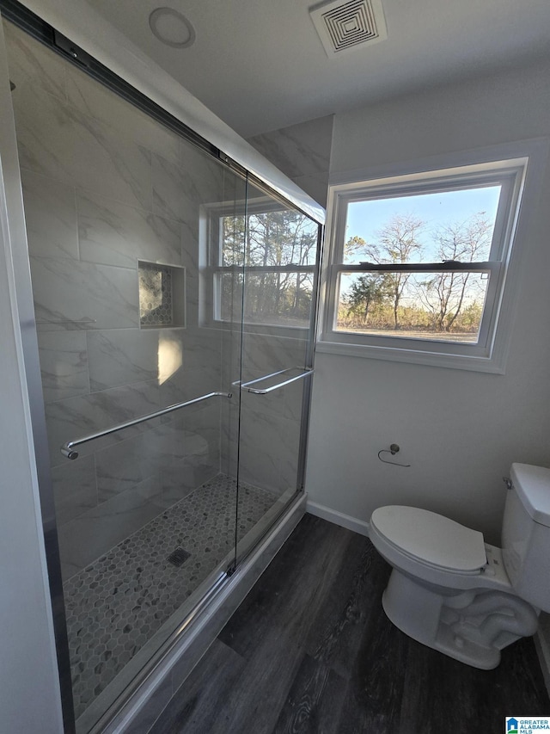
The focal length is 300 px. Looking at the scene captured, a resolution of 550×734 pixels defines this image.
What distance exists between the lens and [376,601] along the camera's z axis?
150 cm

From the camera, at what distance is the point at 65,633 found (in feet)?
2.38

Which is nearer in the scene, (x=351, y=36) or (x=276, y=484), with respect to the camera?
(x=351, y=36)

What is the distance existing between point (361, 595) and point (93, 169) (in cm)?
242

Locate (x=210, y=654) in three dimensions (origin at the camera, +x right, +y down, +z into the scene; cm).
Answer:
(-27, 118, 124)

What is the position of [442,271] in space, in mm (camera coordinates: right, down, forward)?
(872, -497, 1573)

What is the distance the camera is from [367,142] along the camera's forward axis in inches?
62.0

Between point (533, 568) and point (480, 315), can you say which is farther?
point (480, 315)

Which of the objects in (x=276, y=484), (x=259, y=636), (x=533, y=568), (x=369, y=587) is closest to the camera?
(x=533, y=568)

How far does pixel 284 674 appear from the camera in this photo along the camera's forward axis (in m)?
1.18

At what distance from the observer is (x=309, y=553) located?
1.76 meters

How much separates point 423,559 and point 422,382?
82cm

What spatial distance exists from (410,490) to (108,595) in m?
1.64

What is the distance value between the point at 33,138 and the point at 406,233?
173cm

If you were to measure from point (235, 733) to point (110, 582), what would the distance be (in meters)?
0.87

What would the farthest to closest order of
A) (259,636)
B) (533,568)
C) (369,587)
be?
(369,587) > (259,636) > (533,568)

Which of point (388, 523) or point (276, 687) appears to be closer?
point (276, 687)

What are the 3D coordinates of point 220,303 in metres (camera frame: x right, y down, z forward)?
(-0.37, -0.44, 2.07)

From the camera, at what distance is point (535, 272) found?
1302 mm

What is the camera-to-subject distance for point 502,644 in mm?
1250

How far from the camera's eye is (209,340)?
84.1 inches

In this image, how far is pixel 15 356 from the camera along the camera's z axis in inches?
21.8

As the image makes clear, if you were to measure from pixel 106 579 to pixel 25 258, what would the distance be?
1.64m
